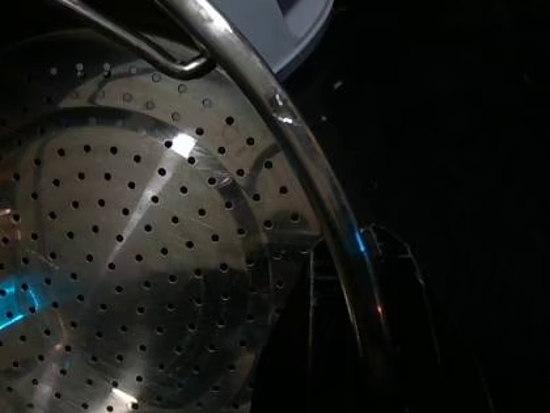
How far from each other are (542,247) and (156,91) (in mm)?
177

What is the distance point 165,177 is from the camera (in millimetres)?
144

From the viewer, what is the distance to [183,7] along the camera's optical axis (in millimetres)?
73

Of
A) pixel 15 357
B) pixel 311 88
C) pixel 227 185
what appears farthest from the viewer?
pixel 311 88

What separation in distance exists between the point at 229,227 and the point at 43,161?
0.186 feet

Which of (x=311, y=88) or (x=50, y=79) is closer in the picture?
(x=50, y=79)

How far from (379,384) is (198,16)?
0.055 m

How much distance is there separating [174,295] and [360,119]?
0.670 feet

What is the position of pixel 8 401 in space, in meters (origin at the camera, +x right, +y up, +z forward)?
(-0.080, -0.059, 0.171)

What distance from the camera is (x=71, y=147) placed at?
0.150 m

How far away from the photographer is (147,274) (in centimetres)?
15.1

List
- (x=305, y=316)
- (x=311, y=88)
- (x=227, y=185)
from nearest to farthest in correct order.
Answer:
(x=305, y=316) → (x=227, y=185) → (x=311, y=88)

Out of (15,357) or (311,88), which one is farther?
(311,88)

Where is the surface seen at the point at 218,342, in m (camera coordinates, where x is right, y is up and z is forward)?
(-0.016, -0.037, 0.151)

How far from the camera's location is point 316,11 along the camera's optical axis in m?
0.388

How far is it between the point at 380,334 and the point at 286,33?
30.5 cm

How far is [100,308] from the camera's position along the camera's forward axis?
0.517 feet

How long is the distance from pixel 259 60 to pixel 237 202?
6.9cm

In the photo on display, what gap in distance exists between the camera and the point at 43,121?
151mm

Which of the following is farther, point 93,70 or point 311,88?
point 311,88

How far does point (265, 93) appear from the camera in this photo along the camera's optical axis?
72mm

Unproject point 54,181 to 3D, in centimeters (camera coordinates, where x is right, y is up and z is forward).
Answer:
(-6.1, 0.7, 15.4)

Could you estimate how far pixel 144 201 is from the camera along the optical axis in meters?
0.147
